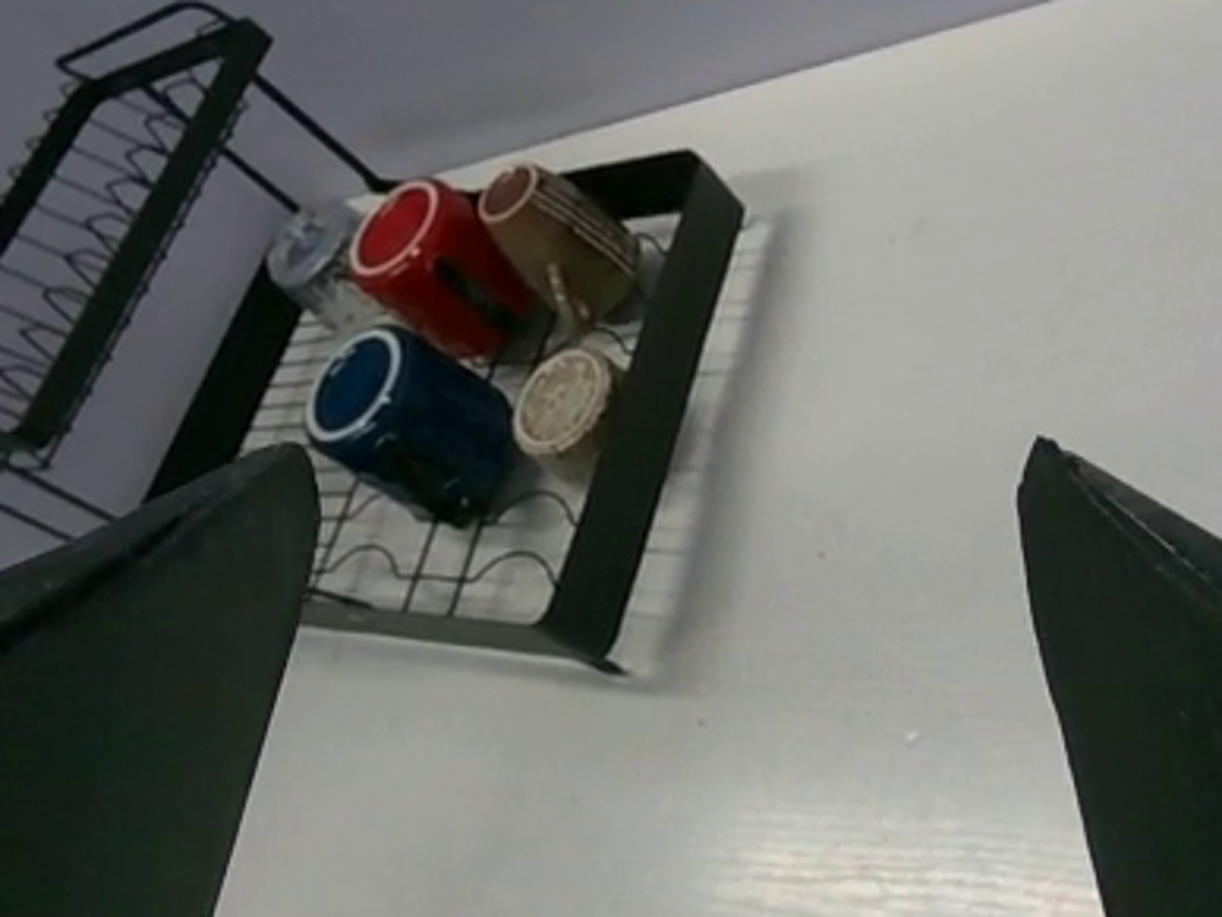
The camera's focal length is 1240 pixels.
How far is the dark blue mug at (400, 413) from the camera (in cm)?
70.2
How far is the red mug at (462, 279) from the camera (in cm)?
77.2
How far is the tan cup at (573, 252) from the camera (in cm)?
71.5
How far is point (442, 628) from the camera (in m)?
0.618
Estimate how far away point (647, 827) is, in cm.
56.4
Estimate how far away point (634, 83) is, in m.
0.840
